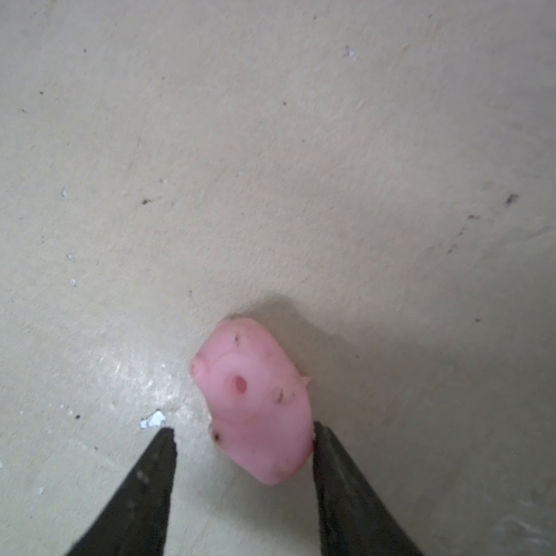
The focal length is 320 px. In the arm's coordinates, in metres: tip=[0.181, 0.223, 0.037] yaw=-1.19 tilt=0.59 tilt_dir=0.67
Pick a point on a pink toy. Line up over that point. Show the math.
Pink toy: at (251, 383)
Spot straight below the gripper: (241, 450)
Error right in the picture ≈ 0.003 m
Error up in the picture ≈ 0.018 m
Picture right, in the arm's axes = (cos(yaw), sin(yaw)) = (cos(-1.19), sin(-1.19)) = (0.372, -0.928)
Picture up, in the arm's axes = (-sin(yaw), cos(yaw)) = (0.928, 0.372)
Move = error right × picture right + error up × picture up = 0.003 × (0.372, -0.928) + 0.018 × (0.928, 0.372) = (0.018, 0.004) m
New position = tip + move = (0.181, 0.223) + (0.018, 0.004) = (0.199, 0.227) m
Length of the move = √(0.018² + 0.004²) = 0.018 m
Lined up before the move (within 0.02 m)? 0.018 < 0.02, so yes
